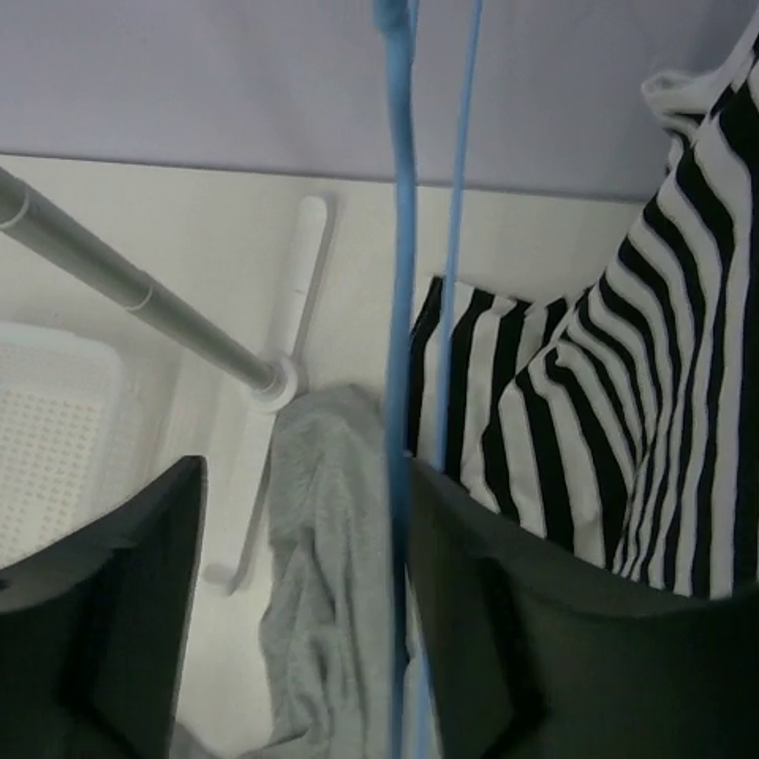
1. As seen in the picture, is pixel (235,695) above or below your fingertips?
Below
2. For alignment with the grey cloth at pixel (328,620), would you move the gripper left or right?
right
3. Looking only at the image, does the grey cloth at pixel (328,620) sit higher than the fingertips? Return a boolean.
False
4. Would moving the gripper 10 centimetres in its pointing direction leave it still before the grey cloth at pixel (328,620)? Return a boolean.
False
